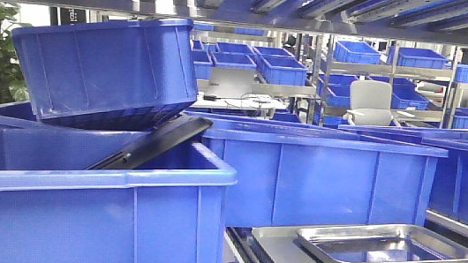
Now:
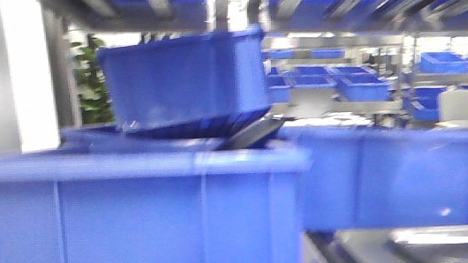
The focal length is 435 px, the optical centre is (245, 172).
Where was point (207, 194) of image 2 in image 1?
[138, 203]
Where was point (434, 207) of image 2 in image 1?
[339, 206]
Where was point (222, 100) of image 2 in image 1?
[148, 91]
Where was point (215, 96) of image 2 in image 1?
[140, 85]
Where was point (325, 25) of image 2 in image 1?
[251, 17]
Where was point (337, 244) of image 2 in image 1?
[254, 239]
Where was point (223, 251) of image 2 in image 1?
[151, 257]
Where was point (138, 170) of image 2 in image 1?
[70, 182]
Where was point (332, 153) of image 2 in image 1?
[253, 154]
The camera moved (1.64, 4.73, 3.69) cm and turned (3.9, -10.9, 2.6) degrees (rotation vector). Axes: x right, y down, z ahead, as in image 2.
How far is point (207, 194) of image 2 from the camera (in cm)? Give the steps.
Match in image 1: (138, 203)
Lens distortion: small
With the camera's turn undone = (138, 203) rotated by (-3.9, 10.9, -2.6) degrees = (224, 235)
Parallax in y = 235 − 194 = 41 px
Pixels from centre = 235 − 172 = 63 px
Depth = (focal length × move down − pixels from centre × move ahead) ÷ parallax = (435 × 4.73 − 63 × 3.69) ÷ 41 = (2057.55 − 232.47) ÷ 41 = 1825.08 ÷ 41 = 44.5 cm
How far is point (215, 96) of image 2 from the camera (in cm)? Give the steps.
Match in image 1: (140, 85)
Lens distortion: small
With the camera's turn undone = (140, 85) rotated by (-3.9, 10.9, -2.6) degrees = (222, 120)
Parallax in y = 120 − 96 = 24 px
Pixels from centre = 120 − 172 = -52 px
Depth = (focal length × move down − pixels from centre × move ahead) ÷ parallax = (435 × 4.73 − (-52) × 3.69) ÷ 24 = (2057.55 − (-191.88)) ÷ 24 = 2249.43 ÷ 24 = 93.7 cm
